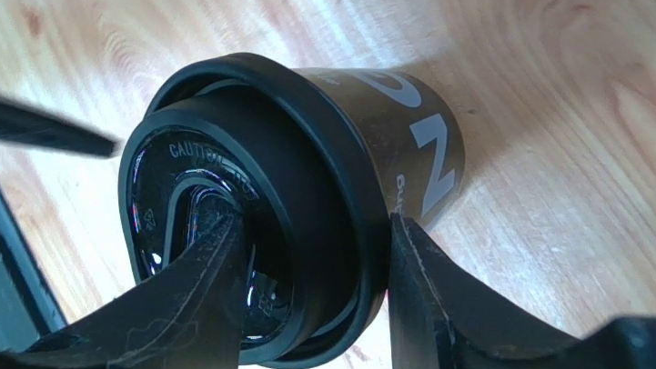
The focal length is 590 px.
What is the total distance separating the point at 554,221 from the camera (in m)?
0.212

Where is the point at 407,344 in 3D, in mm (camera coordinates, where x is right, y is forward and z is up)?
(14, 102, -27)

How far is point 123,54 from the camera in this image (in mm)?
309

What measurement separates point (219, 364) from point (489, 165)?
0.476 feet

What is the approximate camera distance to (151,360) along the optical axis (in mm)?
64

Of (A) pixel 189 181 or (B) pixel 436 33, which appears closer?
(A) pixel 189 181

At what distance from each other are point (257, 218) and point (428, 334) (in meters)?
0.066

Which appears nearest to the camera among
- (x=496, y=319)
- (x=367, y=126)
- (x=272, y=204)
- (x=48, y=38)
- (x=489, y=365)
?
(x=489, y=365)

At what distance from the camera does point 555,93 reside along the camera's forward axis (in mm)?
202

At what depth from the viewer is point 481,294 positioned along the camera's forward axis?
0.306ft

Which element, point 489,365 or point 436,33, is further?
point 436,33

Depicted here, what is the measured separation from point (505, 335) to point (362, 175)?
0.063 m

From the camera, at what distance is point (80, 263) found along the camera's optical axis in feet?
1.220

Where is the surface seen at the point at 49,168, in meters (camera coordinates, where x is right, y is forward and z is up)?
(-0.177, 0.367, 0.010)

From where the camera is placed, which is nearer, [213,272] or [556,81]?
[213,272]

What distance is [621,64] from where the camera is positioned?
0.189 metres

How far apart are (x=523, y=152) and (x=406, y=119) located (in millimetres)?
61

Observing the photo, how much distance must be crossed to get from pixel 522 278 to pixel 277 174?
5.17 inches

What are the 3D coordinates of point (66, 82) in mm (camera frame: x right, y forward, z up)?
(-154, 339, 60)

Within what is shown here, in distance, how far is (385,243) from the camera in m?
0.136

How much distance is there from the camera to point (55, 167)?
364mm

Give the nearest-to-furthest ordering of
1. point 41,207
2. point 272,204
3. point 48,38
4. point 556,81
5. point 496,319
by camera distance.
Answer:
point 496,319, point 272,204, point 556,81, point 48,38, point 41,207
